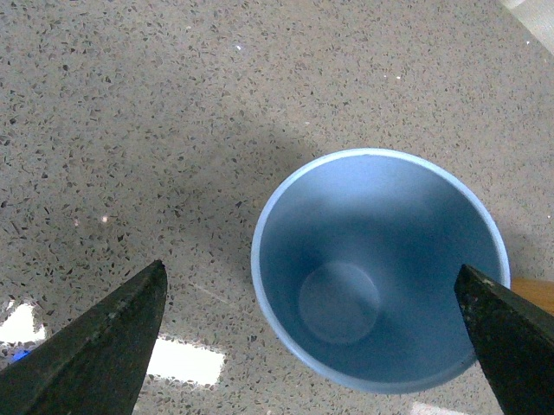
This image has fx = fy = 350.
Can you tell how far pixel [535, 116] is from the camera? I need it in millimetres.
Approx. 329 millimetres.

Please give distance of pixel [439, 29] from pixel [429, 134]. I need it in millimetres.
Approx. 92 millimetres.

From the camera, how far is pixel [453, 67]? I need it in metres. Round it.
Approx. 0.28 metres.

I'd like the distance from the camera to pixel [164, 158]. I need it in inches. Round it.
Approx. 7 inches.

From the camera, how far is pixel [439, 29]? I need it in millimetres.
Approx. 279 millimetres.

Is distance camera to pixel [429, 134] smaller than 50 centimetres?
Yes.

